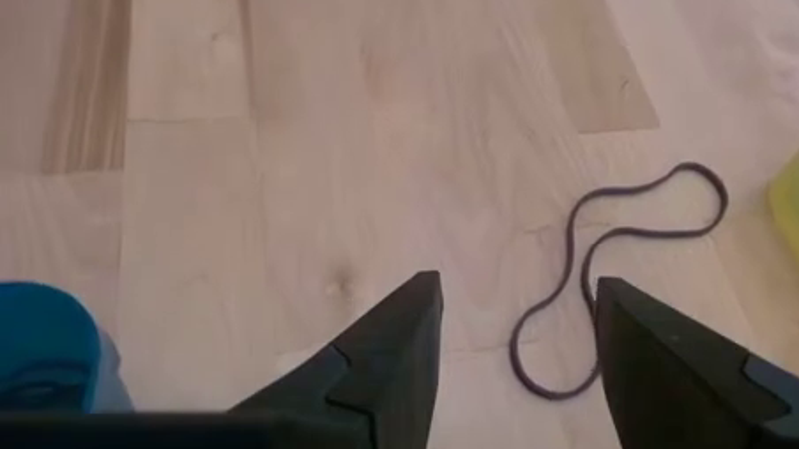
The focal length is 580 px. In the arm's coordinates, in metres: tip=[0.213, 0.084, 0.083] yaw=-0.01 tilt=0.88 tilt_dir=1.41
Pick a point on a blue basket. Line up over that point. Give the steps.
Blue basket: pixel (0, 338)
Going straight down, the gripper lands at: (451, 394)
Error right in the image ≈ -0.119 m
Error up in the image ≈ 0.002 m
Image right, in the arm's axes = (cos(yaw), sin(yaw)) = (cos(-0.01), sin(-0.01)) = (1.000, -0.010)
Image up, in the arm's axes = (-sin(yaw), cos(yaw)) = (0.010, 1.000)
Move = error right × image right + error up × image up = -0.119 × (1.000, -0.010) + 0.002 × (0.010, 1.000) = (-0.119, 0.003) m
Goal = tip + move = (0.213, 0.084) + (-0.119, 0.003) = (0.094, 0.087) m
Distance to move = √((-0.119)² + 0.003²) = 0.119 m
Lined up before moving (within 0.02 m)? 0.119 ≥ 0.02, so no
